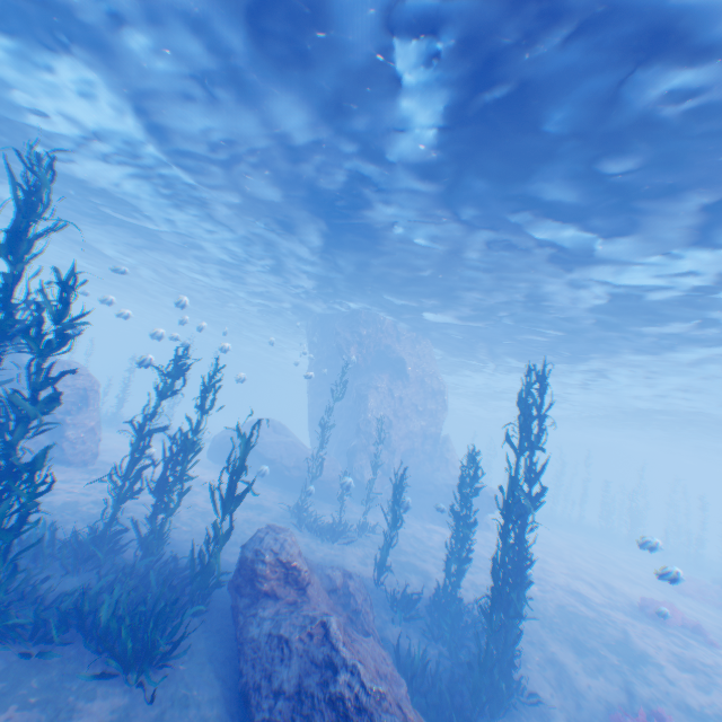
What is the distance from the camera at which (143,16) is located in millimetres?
8453

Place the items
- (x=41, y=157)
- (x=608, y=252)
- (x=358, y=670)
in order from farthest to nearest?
(x=608, y=252)
(x=41, y=157)
(x=358, y=670)

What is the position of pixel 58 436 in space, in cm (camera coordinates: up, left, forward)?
(-329, 1327, 1582)

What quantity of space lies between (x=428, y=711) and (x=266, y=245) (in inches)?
749

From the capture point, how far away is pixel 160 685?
19.6 ft

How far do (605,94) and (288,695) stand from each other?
12.9 m

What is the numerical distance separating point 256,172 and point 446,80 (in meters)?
7.63

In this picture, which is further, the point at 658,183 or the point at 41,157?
the point at 658,183

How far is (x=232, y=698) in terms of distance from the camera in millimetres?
6273

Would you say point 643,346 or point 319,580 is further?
point 643,346

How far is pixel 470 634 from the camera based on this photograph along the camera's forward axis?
36.8 ft

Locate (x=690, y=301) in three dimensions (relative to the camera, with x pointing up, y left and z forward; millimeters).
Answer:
(2355, -13118, 14352)

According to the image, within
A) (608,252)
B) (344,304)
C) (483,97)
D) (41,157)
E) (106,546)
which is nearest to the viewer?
(41,157)

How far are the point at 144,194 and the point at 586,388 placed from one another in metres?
34.7

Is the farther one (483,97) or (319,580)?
(319,580)

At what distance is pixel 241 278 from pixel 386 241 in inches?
535

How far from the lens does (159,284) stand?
33250 millimetres

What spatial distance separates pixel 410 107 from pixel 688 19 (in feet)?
17.2

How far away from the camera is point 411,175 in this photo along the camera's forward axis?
37.3 feet

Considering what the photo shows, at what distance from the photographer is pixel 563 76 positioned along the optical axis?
7.46 meters

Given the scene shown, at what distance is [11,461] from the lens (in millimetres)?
6551

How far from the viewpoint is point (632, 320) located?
1716 centimetres

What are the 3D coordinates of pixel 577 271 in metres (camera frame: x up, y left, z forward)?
(3.54, -8.53, 14.26)
